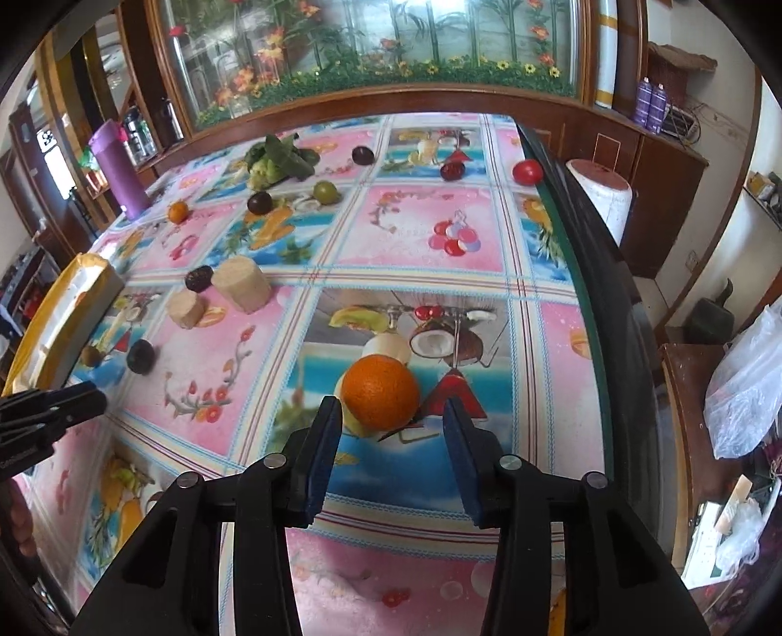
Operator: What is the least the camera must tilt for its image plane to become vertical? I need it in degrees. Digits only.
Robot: 51
